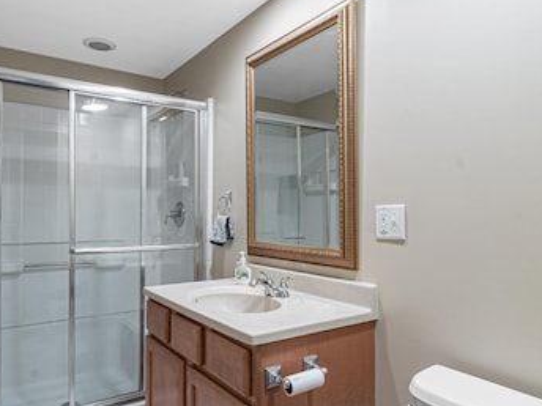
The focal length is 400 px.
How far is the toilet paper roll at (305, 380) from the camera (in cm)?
119.1
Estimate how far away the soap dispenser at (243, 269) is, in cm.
208.6
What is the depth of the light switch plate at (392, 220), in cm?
144.0
